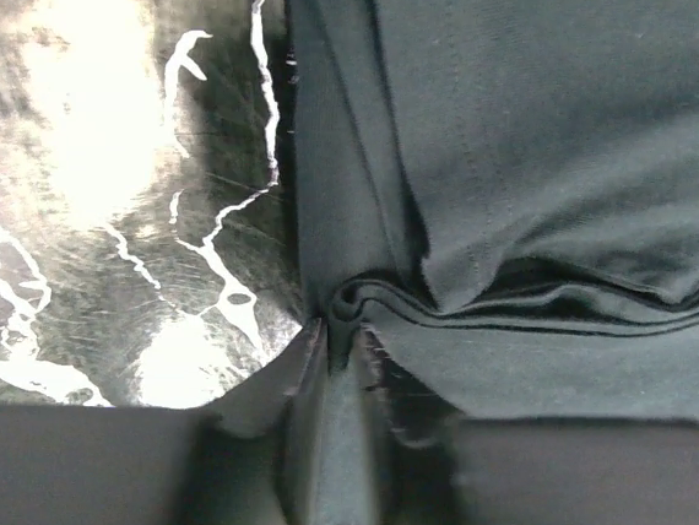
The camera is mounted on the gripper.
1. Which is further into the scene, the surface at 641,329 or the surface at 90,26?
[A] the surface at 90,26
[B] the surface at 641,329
[B]
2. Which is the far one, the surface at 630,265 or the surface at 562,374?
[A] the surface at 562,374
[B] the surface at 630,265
[A]
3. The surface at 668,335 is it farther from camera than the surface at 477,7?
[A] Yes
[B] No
[A]
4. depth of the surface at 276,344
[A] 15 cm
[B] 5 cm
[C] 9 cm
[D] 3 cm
[A]
